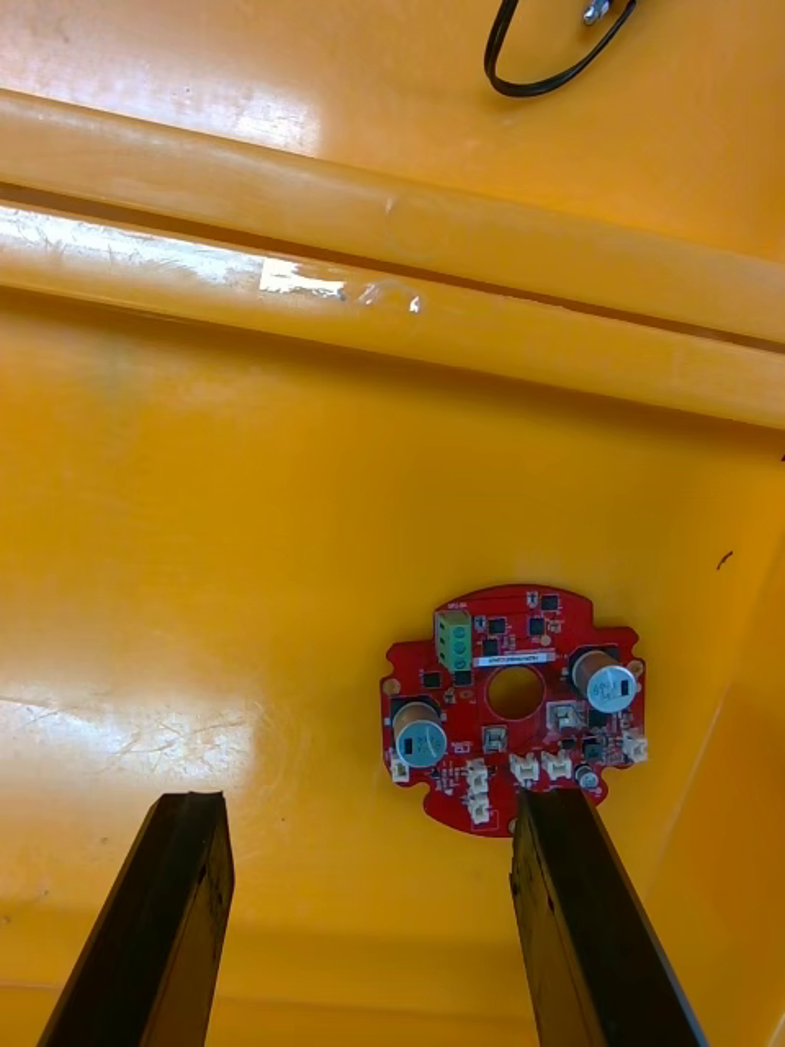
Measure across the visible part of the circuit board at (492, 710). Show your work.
True span ≈ 9.1 cm
Edge pixels: (381, 713), (643, 707)
Span in the image = √((643 − 381)² + (713 − 707)²) = 262 px
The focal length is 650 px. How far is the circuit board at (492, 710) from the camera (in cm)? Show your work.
Depth = focal length × true span ÷ span in the image = 650 × 9.1 ÷ 262 = 22.6 cm
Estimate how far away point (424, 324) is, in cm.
12.7
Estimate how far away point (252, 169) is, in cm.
11.7
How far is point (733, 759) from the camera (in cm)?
22.9
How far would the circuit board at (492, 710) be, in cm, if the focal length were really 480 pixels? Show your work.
Depth = focal length × true span ÷ span in the image = 480 × 9.1 ÷ 262 = 16.7 cm
